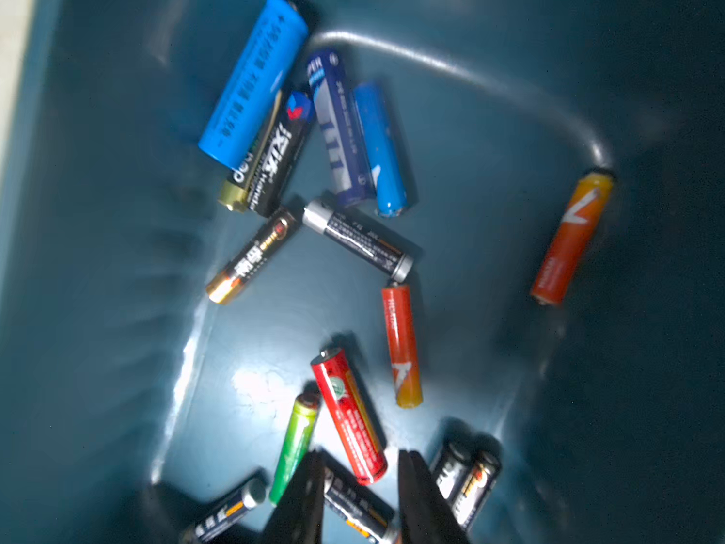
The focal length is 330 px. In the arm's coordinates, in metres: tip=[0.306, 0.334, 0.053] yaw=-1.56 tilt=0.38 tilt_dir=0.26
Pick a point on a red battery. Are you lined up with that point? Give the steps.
Red battery: at (338, 386)
Spot straight below the gripper: (365, 425)
Error right in the image ≈ -0.010 m
Error up in the image ≈ 0.014 m
Image right, in the arm's axes = (cos(yaw), sin(yaw)) = (cos(-1.56), sin(-1.56)) = (0.011, -1.000)
Image up, in the arm's axes = (-sin(yaw), cos(yaw)) = (1.000, 0.011)
Move = error right × image right + error up × image up = -0.010 × (0.011, -1.000) + 0.014 × (1.000, 0.011) = (0.014, 0.010) m
New position = tip + move = (0.306, 0.334) + (0.014, 0.010) = (0.320, 0.344) m
Length of the move = √(0.014² + 0.010²) = 0.017 m
Lined up (within 0.02 m)? 0.017 < 0.02, so yes
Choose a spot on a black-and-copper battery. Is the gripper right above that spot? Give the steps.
Black-and-copper battery: at (228, 283)
Spot straight below the gripper: (365, 425)
Error right in the image ≈ -0.052 m
Error up in the image ≈ 0.050 m
Image right, in the arm's axes = (cos(yaw), sin(yaw)) = (cos(-1.56), sin(-1.56)) = (0.011, -1.000)
Image up, in the arm's axes = (-sin(yaw), cos(yaw)) = (1.000, 0.011)
Move = error right × image right + error up × image up = -0.052 × (0.011, -1.000) + 0.050 × (1.000, 0.011) = (0.049, 0.053) m
New position = tip + move = (0.306, 0.334) + (0.049, 0.053) = (0.355, 0.387) m
Length of the move = √(0.049² + 0.053²) = 0.072 m
Lined up (within 0.02 m)? 0.072 ≥ 0.02, so no
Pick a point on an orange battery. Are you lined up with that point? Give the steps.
Orange battery: at (596, 184)
Spot straight below the gripper: (365, 425)
Error right in the image ≈ 0.076 m
Error up in the image ≈ 0.082 m
Image right, in the arm's axes = (cos(yaw), sin(yaw)) = (cos(-1.56), sin(-1.56)) = (0.011, -1.000)
Image up, in the arm's axes = (-sin(yaw), cos(yaw)) = (1.000, 0.011)
Move = error right × image right + error up × image up = 0.076 × (0.011, -1.000) + 0.082 × (1.000, 0.011) = (0.083, -0.075) m
New position = tip + move = (0.306, 0.334) + (0.083, -0.075) = (0.389, 0.259) m
Length of the move = √(0.083² + (-0.075)²) = 0.112 m
Lined up (within 0.02 m)? 0.112 ≥ 0.02, so no
